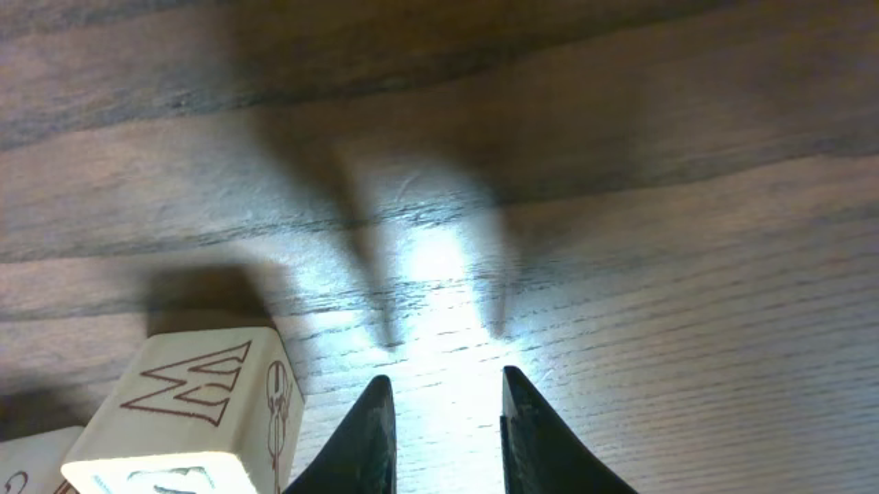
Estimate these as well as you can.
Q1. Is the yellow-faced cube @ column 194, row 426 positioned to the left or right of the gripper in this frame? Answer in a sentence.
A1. The side of the gripper that the yellow-faced cube @ column 194, row 426 is on is the left.

